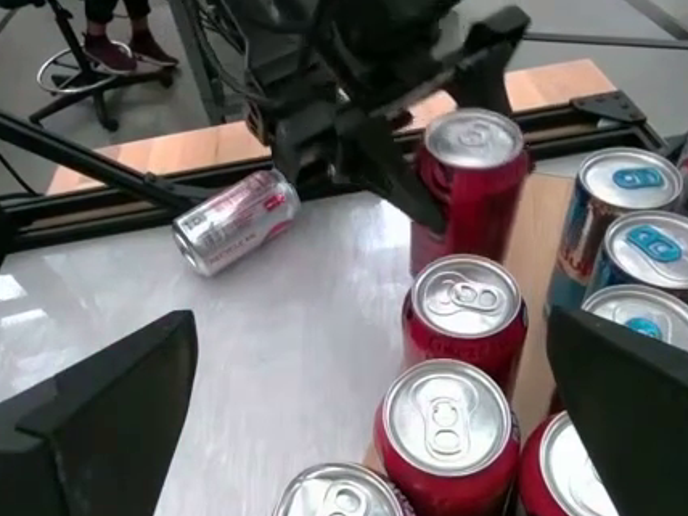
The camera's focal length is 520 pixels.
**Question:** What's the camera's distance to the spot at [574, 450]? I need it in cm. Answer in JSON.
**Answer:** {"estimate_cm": 21.1}

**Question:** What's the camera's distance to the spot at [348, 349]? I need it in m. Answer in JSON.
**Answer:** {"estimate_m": 0.444}

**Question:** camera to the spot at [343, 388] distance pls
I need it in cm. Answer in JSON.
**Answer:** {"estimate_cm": 41.9}

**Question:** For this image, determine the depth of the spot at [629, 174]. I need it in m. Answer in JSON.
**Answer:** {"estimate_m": 0.297}

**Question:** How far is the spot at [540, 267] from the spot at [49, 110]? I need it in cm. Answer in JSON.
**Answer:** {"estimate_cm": 256.0}

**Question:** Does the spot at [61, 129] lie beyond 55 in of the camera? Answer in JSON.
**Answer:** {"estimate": true}

